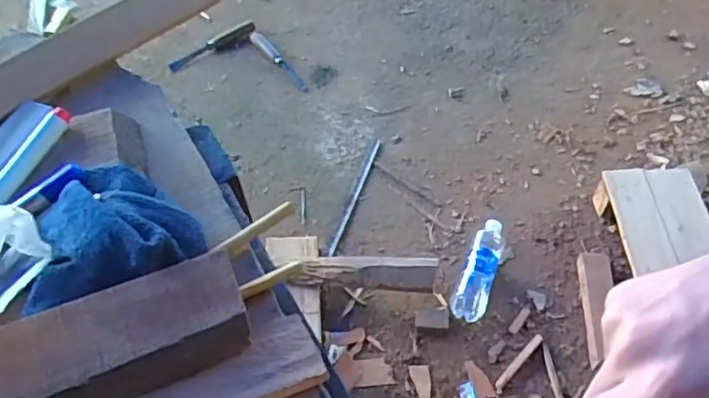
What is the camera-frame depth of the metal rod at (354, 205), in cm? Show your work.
Edge pixels: (378, 139), (330, 256)
True size across the line of sight ≈ 27.7 cm
Size in pixels = sqrt((378 - 330)^2 + (256 - 139)^2) = 126 px
Focal length ≈ 600 px
Depth = focal length * true size / size in pixels = 600 * 27.7 / 126 = 131.9 cm
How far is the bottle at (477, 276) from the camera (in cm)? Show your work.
Edge pixels: (500, 221), (461, 319)
True size across the line of sight ≈ 20.3 cm
Size in pixels = sqrt((500 - 461)^2 + (319 - 221)^2) = 105 px
Depth = focal length * true size / size in pixels = 600 * 20.3 / 105 = 116.0 cm
